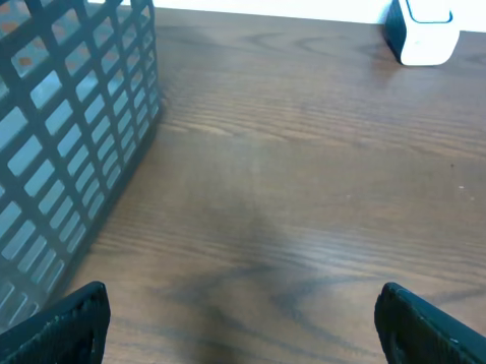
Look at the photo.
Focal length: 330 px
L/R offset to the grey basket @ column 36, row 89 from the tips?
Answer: left 123 millimetres
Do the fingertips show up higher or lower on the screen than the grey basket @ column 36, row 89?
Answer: lower
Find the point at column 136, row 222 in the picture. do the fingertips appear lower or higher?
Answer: lower
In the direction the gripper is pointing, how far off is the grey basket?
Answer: 130 millimetres
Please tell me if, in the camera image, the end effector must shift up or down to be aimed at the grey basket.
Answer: up
